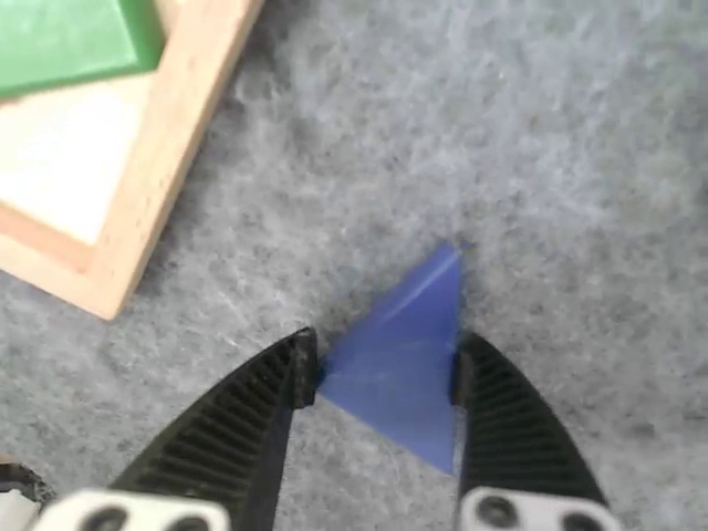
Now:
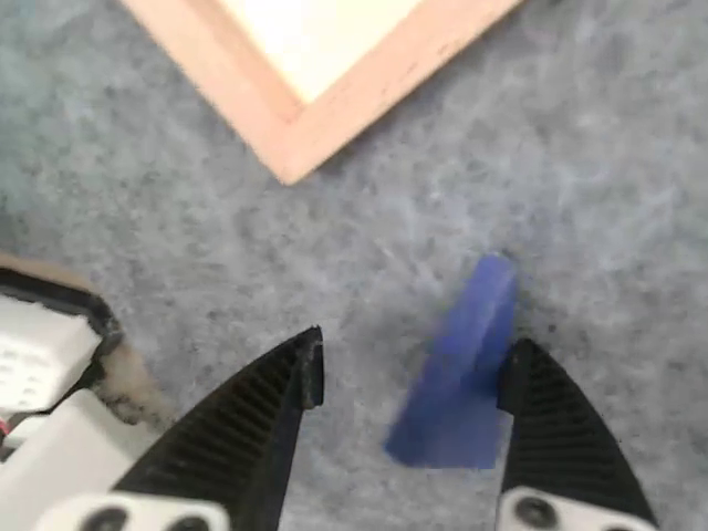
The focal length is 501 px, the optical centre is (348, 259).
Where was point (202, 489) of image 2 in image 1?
on the gripper
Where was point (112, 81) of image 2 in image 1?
out of view
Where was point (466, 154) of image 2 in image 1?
[247, 243]
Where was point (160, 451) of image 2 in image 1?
on the gripper
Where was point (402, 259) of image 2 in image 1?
[247, 343]
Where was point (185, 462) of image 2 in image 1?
on the gripper
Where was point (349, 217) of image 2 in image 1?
[186, 324]
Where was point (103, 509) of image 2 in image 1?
on the gripper
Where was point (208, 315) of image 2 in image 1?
[120, 449]
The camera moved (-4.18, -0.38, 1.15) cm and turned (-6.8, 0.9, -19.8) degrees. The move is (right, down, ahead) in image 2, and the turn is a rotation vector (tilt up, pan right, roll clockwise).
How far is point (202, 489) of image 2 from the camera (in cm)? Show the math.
In image 1: it moves with the camera, so can't triangulate
Depth ~ 7.9 cm
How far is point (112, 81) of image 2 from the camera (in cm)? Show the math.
In image 1: out of view, so can't triangulate
Depth ~ 10.6 cm
